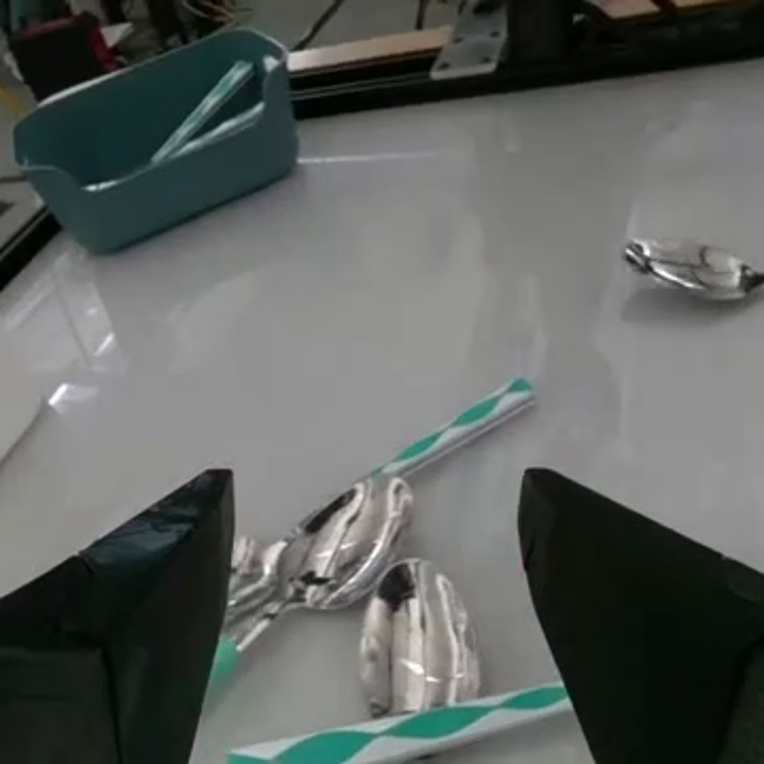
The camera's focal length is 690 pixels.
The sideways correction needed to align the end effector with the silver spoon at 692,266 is 158 mm to the right.
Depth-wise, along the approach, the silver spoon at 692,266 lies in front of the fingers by 205 mm.
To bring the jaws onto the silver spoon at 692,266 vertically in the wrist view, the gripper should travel 3 mm up.
